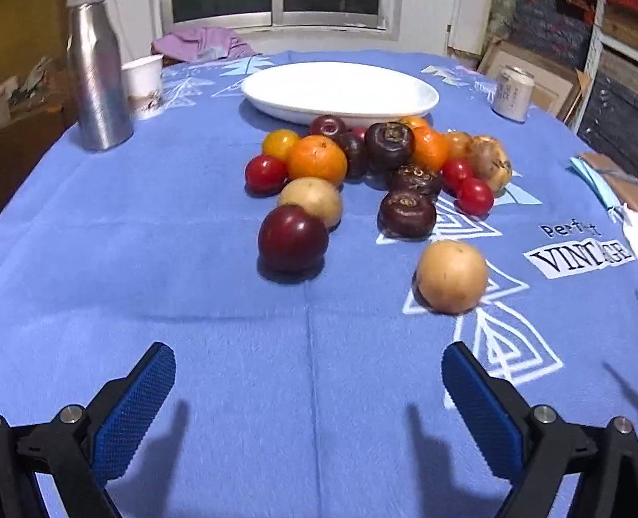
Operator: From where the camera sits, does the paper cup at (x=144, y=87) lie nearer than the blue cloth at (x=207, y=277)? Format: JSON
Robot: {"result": false}
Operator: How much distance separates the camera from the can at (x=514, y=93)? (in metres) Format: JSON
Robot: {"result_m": 0.41}
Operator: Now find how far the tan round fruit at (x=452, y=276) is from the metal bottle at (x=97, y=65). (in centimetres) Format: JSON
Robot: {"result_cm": 39}
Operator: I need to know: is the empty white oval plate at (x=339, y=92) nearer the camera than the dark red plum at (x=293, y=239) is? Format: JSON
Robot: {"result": false}
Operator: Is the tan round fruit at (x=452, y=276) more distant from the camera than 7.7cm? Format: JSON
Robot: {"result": true}
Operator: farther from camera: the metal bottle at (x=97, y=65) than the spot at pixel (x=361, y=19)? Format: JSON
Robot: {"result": false}
